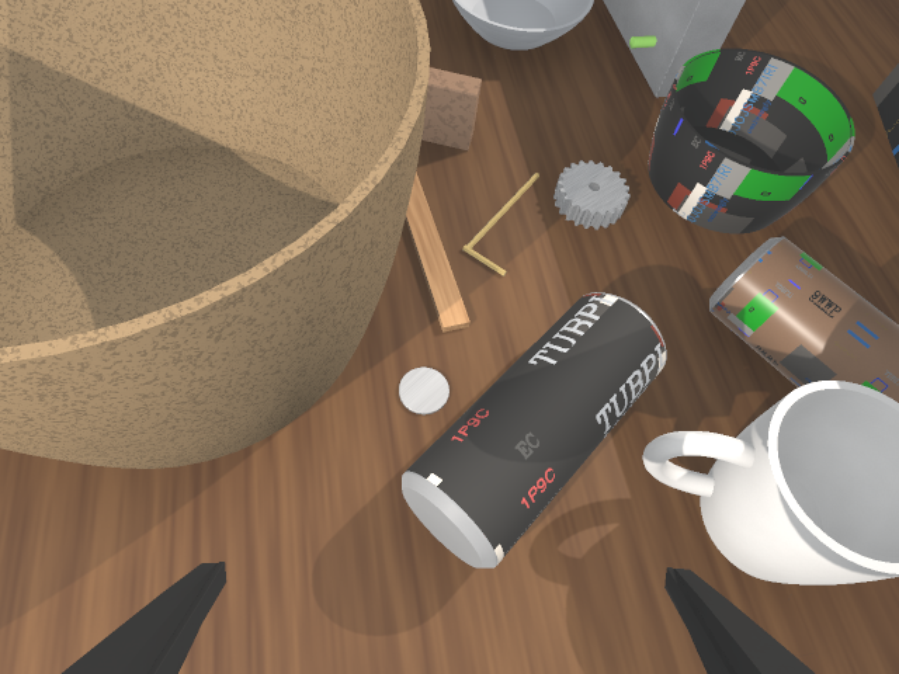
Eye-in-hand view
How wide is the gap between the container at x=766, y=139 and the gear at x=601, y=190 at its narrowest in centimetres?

2.2 cm

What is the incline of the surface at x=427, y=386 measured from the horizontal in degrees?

0 degrees

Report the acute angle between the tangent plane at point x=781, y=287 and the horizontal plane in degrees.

32 degrees

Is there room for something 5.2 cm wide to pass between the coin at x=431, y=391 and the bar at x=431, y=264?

No

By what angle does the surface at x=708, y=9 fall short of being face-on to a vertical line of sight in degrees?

90 degrees

